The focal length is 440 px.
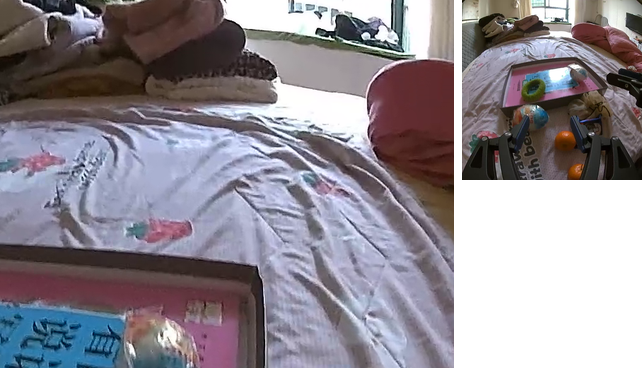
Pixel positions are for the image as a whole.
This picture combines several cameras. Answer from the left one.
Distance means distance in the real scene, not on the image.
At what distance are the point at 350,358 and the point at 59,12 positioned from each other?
1.42 metres

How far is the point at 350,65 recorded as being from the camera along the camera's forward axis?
9.329ft

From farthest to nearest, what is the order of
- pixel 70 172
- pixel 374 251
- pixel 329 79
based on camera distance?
1. pixel 329 79
2. pixel 70 172
3. pixel 374 251

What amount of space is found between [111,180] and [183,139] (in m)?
0.22

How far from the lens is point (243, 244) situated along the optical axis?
18.41 inches

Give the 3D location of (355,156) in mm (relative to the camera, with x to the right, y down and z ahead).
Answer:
(223, -56, 730)

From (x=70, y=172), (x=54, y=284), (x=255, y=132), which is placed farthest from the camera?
(x=255, y=132)

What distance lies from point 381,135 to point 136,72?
2.528ft

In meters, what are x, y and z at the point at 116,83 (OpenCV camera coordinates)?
(-0.316, -0.323, 1.301)

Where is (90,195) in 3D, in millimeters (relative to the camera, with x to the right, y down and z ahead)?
(-176, 12, 549)

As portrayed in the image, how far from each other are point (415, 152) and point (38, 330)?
2.431ft

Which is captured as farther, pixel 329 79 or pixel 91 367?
pixel 329 79

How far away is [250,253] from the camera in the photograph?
0.45 metres

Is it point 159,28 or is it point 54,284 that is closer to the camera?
point 54,284

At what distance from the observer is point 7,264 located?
14.90 inches

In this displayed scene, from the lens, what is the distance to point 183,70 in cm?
126.4

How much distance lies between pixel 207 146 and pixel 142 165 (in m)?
0.14

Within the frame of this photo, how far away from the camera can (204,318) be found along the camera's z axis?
338 mm

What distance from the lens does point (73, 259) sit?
1.241 ft

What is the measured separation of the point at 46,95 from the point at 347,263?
113.8cm

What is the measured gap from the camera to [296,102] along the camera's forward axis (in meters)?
1.33

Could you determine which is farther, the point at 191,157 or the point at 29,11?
the point at 29,11

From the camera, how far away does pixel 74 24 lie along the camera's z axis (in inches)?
51.96
